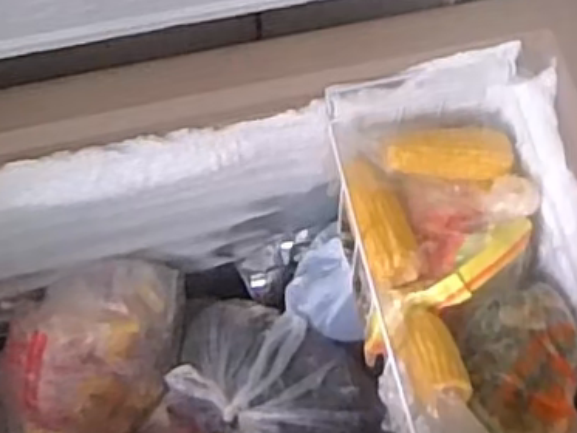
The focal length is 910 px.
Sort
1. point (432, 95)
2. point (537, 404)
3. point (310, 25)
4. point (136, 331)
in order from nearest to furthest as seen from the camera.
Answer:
point (537, 404) < point (432, 95) < point (310, 25) < point (136, 331)

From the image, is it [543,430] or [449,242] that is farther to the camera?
[449,242]

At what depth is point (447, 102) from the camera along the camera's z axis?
83.5 centimetres

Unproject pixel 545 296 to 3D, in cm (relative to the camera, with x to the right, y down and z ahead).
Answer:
(22.3, 6.9, 77.9)

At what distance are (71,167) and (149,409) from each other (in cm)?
40.8

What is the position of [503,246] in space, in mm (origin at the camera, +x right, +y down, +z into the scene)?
(192, 27, 803)

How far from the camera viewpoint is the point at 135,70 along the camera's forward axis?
2.957 feet

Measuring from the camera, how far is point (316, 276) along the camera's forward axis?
3.511 feet

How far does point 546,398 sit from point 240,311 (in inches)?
18.11

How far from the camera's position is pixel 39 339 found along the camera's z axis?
39.20 inches

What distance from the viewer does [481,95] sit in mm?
835

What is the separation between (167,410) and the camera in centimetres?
112.3

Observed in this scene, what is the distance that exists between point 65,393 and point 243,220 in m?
0.28

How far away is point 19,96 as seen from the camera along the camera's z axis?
85.1cm

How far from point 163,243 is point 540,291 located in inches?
17.70

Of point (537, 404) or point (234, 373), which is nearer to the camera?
point (537, 404)

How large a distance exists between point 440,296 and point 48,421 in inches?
19.23

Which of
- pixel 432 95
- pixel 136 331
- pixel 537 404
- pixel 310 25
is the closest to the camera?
pixel 537 404

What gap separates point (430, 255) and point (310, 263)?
27.8cm

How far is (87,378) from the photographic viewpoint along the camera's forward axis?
1015 mm

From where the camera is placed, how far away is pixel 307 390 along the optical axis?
3.360 feet

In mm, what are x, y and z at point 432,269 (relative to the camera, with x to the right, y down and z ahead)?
(130, 48, 814)

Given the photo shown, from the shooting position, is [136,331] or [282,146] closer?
[282,146]
